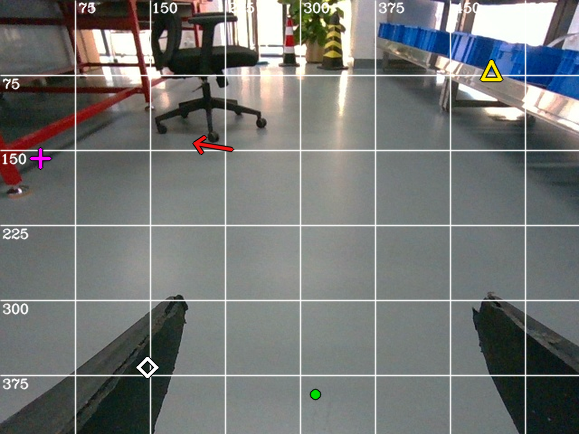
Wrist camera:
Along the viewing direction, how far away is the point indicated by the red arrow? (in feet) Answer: 6.5 ft.
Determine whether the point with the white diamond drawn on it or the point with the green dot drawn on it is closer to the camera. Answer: The point with the white diamond drawn on it.
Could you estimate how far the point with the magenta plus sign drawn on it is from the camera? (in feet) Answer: 5.9 ft.
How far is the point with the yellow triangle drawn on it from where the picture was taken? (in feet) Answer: 5.9 ft.
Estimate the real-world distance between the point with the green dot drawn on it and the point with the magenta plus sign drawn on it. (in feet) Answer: 6.0 ft.
